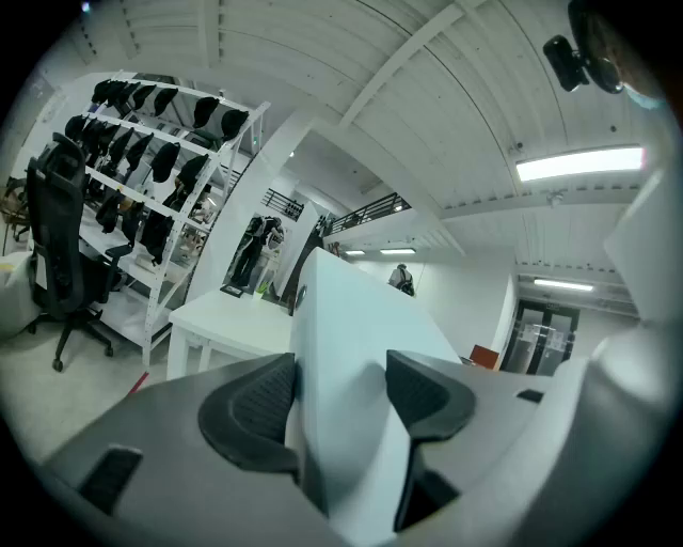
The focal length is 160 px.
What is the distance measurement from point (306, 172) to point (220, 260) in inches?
263.01

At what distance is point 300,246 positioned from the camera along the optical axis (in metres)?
3.613

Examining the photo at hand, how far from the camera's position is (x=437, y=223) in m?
2.547

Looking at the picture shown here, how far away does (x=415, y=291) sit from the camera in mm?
3741

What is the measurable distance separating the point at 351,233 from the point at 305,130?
152.59 inches

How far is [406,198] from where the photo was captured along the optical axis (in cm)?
229.6

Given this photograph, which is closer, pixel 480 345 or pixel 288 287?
pixel 480 345

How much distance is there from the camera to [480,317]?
2.367 meters

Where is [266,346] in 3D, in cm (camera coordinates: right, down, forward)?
(-24.7, 23.9, 48.1)

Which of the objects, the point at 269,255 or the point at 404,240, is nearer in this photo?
the point at 269,255

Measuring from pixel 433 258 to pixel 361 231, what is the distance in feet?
7.214

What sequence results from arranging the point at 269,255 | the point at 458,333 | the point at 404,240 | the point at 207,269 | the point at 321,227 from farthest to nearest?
the point at 321,227
the point at 404,240
the point at 269,255
the point at 458,333
the point at 207,269

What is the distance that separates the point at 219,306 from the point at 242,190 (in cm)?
112.6

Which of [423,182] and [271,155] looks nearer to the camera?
[271,155]

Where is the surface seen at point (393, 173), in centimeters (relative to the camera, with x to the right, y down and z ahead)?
(72.7, -141.0, 198.2)

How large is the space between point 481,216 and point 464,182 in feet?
1.929

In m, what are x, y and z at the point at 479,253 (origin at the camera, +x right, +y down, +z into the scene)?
(2.917, -0.439, 2.776)

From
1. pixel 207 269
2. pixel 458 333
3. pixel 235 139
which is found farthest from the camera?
pixel 458 333

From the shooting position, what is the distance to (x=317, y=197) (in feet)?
23.614

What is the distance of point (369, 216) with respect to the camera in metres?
4.982

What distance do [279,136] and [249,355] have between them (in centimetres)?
185.2

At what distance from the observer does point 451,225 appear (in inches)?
100.92

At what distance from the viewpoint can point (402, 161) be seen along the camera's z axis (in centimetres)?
189.4
